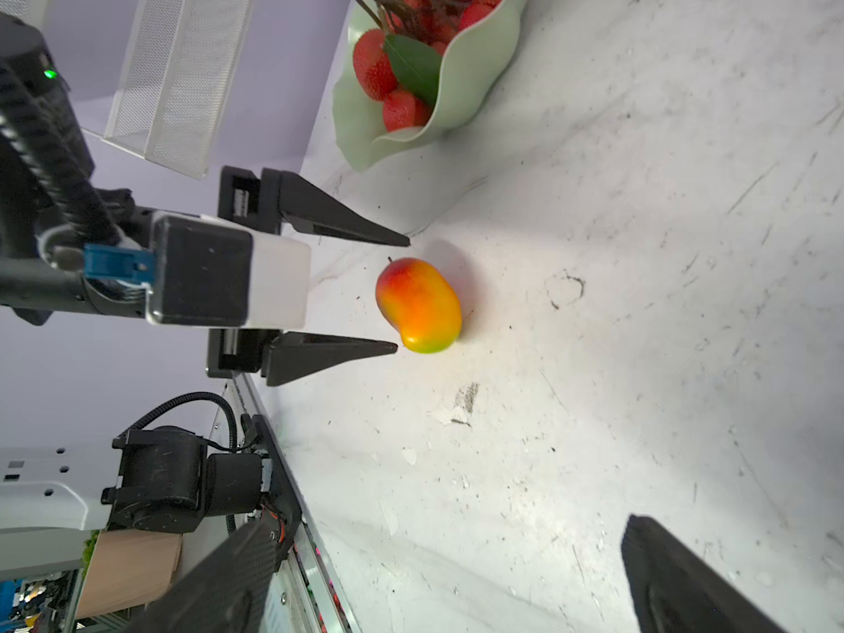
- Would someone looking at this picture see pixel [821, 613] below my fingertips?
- Yes.
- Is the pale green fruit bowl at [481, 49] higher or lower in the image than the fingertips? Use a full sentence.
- The pale green fruit bowl at [481, 49] is higher in the image.
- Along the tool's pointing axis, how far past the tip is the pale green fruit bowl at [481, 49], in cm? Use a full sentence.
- In the gripper's forward direction, the gap from the tips to the pale green fruit bowl at [481, 49] measures 20.8 cm.
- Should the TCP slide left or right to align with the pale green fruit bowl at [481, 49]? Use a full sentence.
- To line up with the pale green fruit bowl at [481, 49], the gripper must shift right.
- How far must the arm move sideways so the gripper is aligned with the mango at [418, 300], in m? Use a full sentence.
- The left/right displacement of the mango at [418, 300] relative to the tool tip is 0.012 m to the left.
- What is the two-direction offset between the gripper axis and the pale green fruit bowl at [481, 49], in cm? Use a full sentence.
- To center the pale green fruit bowl at [481, 49] on the tool axis, the gripper moves 2.6 cm to the right and 12.3 cm up.
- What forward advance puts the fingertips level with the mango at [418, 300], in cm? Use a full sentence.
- Projected onto the approach axis, the distance from the fingertips to the mango at [418, 300] comes to 15.1 cm.
